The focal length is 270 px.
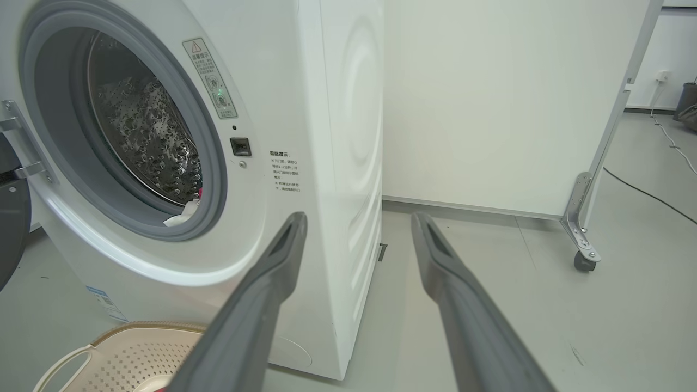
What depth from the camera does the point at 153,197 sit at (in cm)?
49.7

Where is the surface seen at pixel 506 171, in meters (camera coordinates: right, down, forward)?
(0.500, -0.136, 0.826)

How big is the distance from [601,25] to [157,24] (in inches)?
35.19

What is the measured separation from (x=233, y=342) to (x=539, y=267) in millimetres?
936

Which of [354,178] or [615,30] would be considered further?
[615,30]

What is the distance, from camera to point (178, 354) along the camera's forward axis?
51.6cm

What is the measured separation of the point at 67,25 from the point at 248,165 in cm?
25.8

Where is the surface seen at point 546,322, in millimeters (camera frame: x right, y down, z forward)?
(477, 256, 615)

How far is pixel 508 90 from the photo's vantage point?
2.349 ft

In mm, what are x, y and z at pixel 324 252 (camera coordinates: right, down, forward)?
(-26, 47, 336)

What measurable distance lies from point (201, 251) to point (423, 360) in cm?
48.8

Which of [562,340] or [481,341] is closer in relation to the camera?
[481,341]

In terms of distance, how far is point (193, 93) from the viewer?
0.294 metres

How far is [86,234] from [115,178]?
0.112 meters

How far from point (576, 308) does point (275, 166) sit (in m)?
0.791

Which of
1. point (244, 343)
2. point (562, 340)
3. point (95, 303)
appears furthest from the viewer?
point (95, 303)

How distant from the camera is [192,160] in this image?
472mm

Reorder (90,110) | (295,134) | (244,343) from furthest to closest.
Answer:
(90,110), (295,134), (244,343)

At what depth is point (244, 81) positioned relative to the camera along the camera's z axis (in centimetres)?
25.2

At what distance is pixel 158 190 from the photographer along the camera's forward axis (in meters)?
0.510

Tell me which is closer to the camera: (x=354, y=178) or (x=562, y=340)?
(x=354, y=178)

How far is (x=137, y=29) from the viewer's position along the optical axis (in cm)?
26.8

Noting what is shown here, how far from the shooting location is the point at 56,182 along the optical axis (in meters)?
0.436
